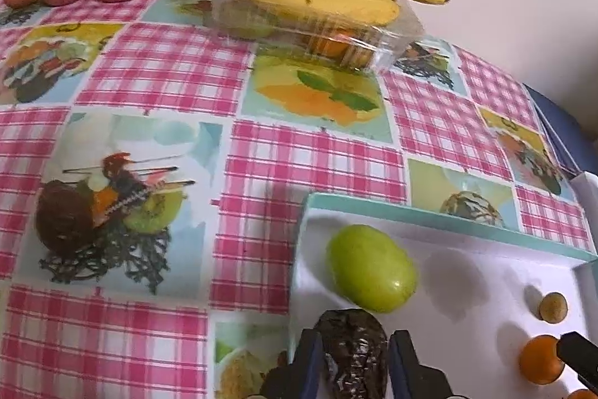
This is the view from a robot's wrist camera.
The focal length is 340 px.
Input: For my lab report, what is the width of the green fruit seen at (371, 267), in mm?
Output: about 50 mm
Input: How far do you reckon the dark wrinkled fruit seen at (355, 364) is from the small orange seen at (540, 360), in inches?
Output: about 5.4 in
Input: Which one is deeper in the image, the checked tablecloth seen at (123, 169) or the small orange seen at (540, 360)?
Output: the small orange
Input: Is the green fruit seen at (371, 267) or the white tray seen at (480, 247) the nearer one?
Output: the green fruit
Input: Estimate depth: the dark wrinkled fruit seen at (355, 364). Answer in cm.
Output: about 14.8 cm
